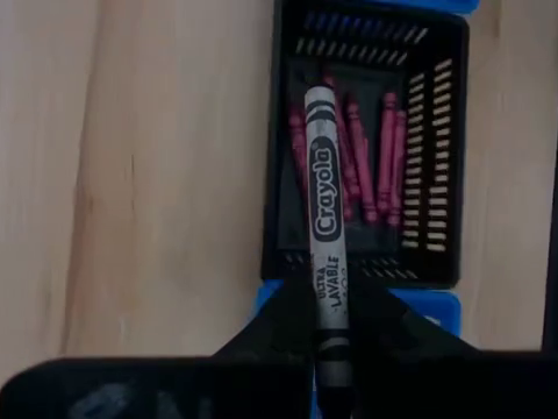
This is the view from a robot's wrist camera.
If you measured from the camera, would pixel <40, 170> or the grey crayon near <322, 199> be closer? Answer in JSON. -> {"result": "grey crayon near <322, 199>"}
Out of pixel <248, 147> and pixel <309, 313>, which one is the farther away? Answer in JSON. -> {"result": "pixel <248, 147>"}
Estimate depth: pixel <280, 174>. I need it in cm. No need to be exact. Answer in JSON. -> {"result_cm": 25}
Which would the camera see as farther away: pixel <403, 40> or pixel <513, 246>? Answer in JSON. -> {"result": "pixel <513, 246>"}
Could you estimate how far pixel <208, 130> is from the camera? I need it in cm. No need to be exact. Answer in JSON. -> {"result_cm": 24}
I'm wondering how far pixel <309, 313> is from the grey crayon near <322, 199>. I need it in cm. No need to be exact. Answer in JSON. -> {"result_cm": 3}
